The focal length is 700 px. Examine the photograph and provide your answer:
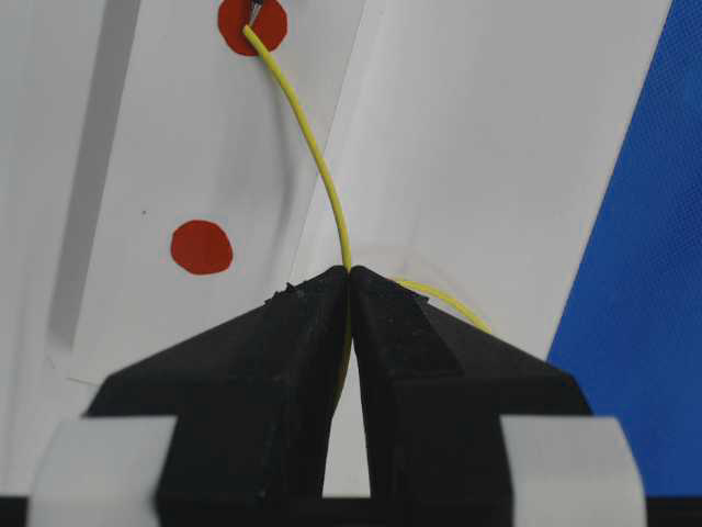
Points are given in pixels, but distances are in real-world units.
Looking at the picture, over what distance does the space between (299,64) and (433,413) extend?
12.7 centimetres

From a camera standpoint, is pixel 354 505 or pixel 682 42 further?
pixel 682 42

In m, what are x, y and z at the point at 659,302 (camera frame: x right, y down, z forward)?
(0.106, 0.014, 0.231)

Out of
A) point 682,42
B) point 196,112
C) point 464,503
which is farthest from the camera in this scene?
point 682,42

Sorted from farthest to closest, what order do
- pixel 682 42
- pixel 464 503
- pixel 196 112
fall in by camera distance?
pixel 682 42, pixel 196 112, pixel 464 503

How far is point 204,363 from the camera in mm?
83

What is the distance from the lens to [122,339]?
0.639ft

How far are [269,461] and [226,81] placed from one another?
132mm

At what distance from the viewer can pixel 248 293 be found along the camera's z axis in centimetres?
19.4

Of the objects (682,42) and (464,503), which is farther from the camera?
(682,42)

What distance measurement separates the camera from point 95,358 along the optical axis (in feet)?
0.642

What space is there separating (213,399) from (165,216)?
12.1cm

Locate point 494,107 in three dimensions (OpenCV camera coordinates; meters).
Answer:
(0.044, -0.043, 0.199)

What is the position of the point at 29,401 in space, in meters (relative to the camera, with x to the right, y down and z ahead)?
(-0.095, 0.044, 0.213)

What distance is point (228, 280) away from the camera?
7.57 inches

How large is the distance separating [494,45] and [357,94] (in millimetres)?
41

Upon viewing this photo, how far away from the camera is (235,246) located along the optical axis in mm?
190

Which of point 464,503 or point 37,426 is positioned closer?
point 464,503

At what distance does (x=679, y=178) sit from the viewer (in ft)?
0.721

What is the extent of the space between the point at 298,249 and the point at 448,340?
0.366 ft

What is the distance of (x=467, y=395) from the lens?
75 millimetres

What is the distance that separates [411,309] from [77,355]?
11.7 centimetres

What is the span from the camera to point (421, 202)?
0.205m
